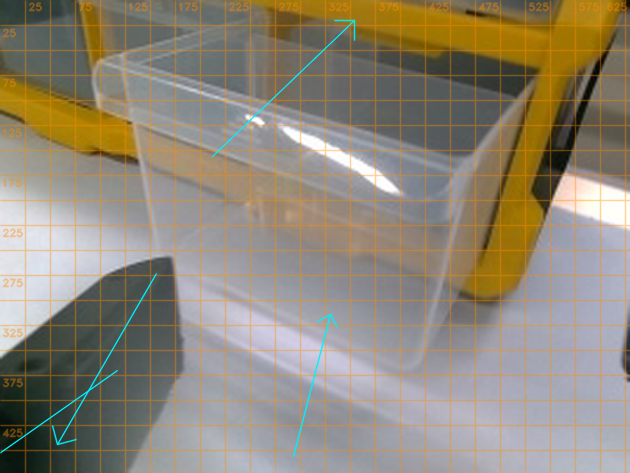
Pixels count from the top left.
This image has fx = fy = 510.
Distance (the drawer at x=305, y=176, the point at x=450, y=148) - 91 mm
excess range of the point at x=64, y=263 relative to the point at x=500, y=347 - 32 mm
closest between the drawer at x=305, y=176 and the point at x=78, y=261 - The drawer at x=305, y=176
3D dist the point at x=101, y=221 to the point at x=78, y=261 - 33 mm
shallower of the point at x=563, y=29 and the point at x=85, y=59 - The point at x=563, y=29
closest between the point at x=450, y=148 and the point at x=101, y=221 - The point at x=450, y=148
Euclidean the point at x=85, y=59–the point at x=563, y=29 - 263 mm
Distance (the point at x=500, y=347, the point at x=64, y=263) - 198 mm
